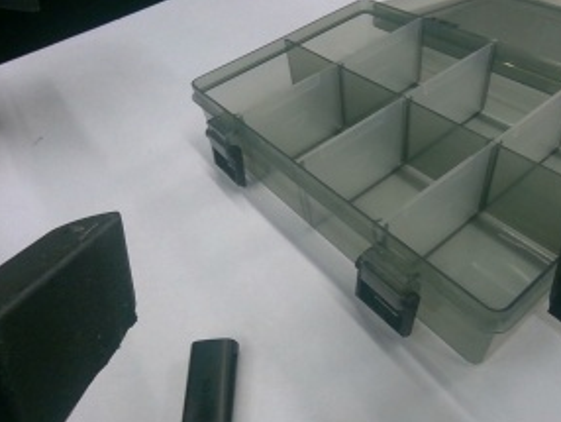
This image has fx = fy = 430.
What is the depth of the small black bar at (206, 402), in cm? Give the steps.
Real size ≈ 1.7 cm
Edge pixels: (185, 401), (232, 405)
Apparent size = √((232 - 185)² + (405 - 401)²) = 47 px
Depth = focal length × real size / apparent size = 430 × 1.7 / 47 = 15.6 cm
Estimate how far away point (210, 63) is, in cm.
32.9
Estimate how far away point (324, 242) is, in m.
0.199
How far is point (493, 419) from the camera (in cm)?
14.1
